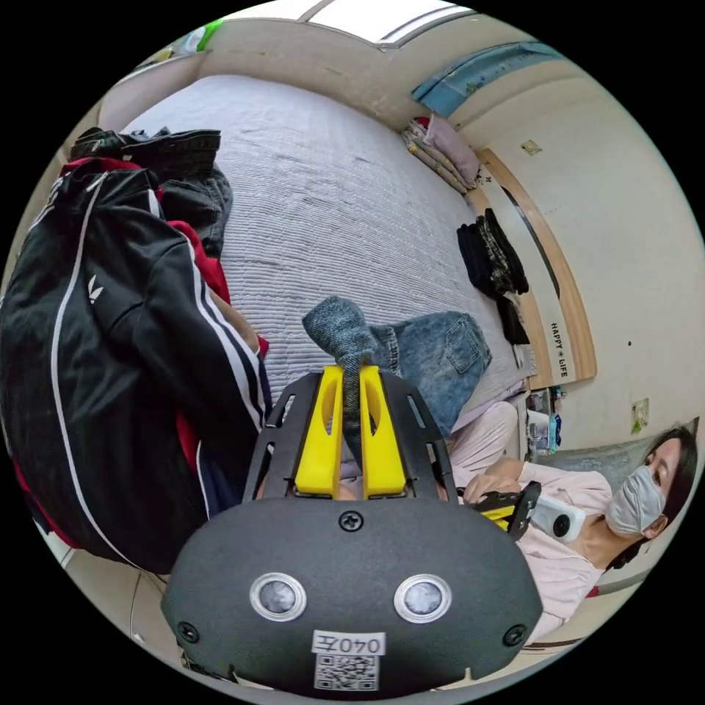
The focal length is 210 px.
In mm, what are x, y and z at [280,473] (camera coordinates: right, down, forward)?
(-26, 39, 63)

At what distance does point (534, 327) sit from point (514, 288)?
499 millimetres

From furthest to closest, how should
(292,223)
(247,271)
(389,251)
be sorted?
(389,251)
(292,223)
(247,271)

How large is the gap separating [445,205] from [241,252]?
47.99 inches

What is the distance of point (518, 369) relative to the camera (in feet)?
3.28

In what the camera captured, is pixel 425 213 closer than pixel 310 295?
No

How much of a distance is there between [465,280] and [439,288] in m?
0.28

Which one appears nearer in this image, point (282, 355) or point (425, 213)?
point (282, 355)

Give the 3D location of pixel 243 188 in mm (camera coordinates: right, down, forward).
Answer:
(-239, -366, 312)

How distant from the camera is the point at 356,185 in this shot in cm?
52.6

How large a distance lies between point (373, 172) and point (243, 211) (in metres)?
0.61

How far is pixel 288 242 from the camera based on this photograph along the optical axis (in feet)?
1.16

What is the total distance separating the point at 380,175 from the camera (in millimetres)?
634

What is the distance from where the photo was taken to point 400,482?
6.2cm

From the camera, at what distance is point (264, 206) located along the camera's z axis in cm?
33.4

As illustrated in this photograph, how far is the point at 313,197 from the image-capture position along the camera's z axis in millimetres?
413

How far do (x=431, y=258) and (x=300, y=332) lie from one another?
0.59 meters

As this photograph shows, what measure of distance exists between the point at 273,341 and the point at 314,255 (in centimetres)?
20.4

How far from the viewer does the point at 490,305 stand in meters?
0.93

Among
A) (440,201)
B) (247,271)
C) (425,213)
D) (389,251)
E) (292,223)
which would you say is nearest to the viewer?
(247,271)

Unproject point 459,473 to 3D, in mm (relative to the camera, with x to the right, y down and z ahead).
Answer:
(369, 402, 613)

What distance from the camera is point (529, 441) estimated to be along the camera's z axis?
89.9cm

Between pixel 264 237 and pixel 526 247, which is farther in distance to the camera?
pixel 526 247
